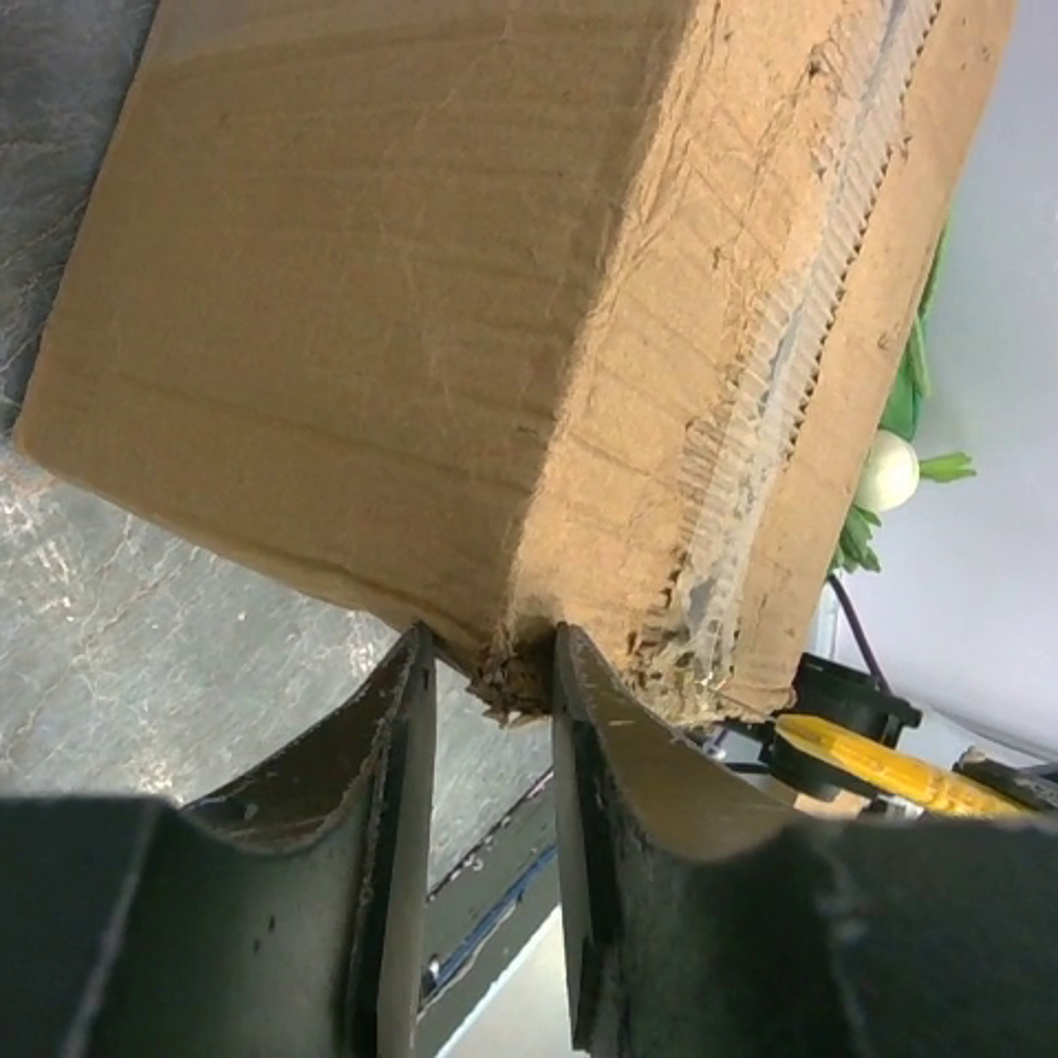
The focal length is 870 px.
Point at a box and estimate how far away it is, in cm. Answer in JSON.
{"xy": [488, 318], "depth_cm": 14.5}
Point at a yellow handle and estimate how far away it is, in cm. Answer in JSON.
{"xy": [880, 772], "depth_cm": 18.3}
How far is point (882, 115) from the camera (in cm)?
20.3
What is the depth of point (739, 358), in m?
0.18
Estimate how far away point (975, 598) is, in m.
0.80
